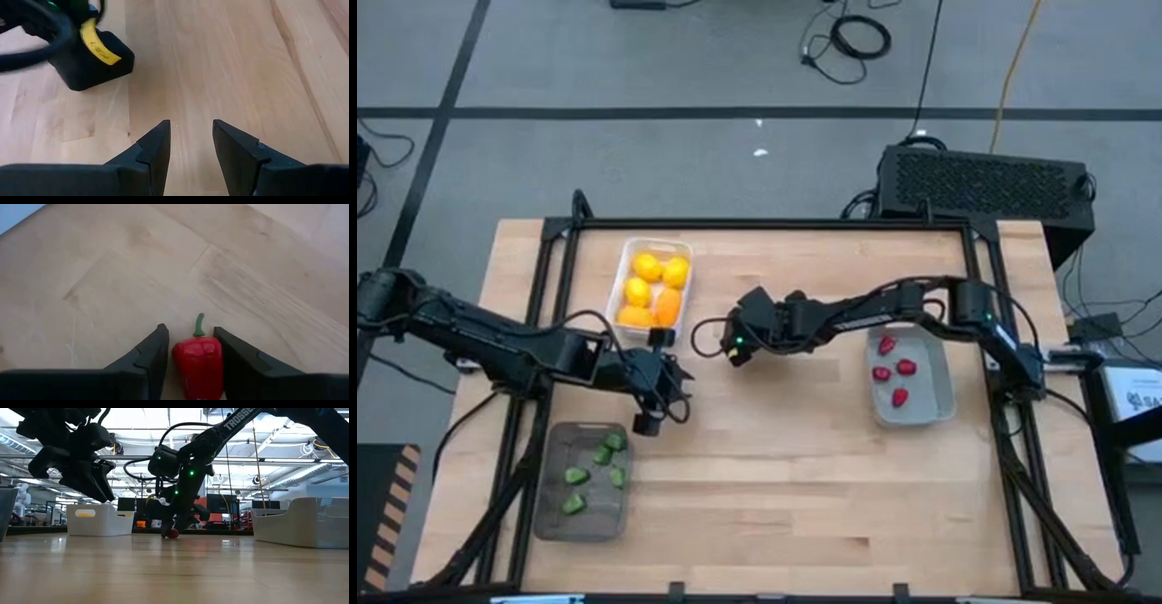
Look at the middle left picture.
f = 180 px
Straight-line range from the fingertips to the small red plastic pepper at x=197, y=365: 3.0 cm.
